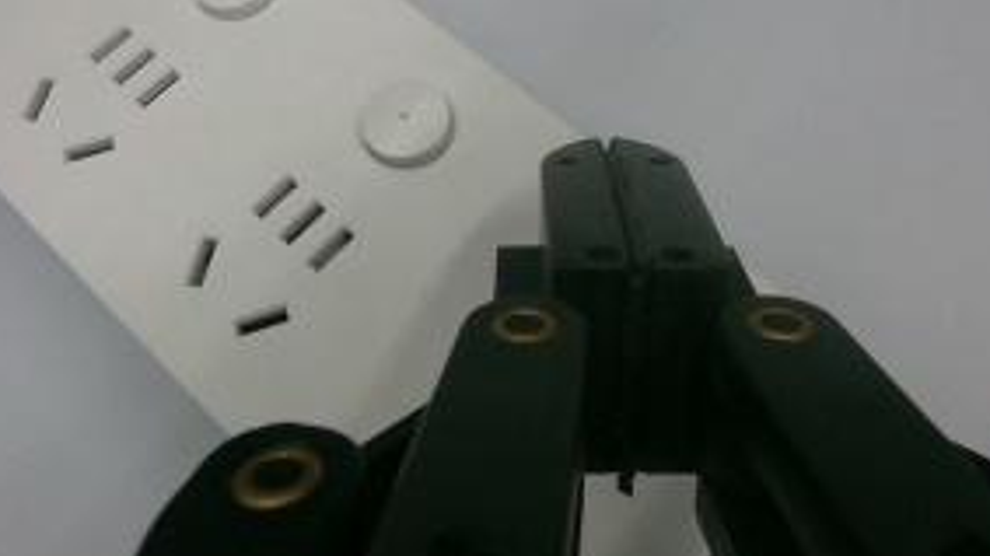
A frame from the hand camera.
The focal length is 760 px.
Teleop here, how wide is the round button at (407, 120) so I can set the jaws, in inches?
0.6 in
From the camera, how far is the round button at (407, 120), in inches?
4.7 in
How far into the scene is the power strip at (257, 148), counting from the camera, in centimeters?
11.9 cm
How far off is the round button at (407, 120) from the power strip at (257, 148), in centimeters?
2.4 cm
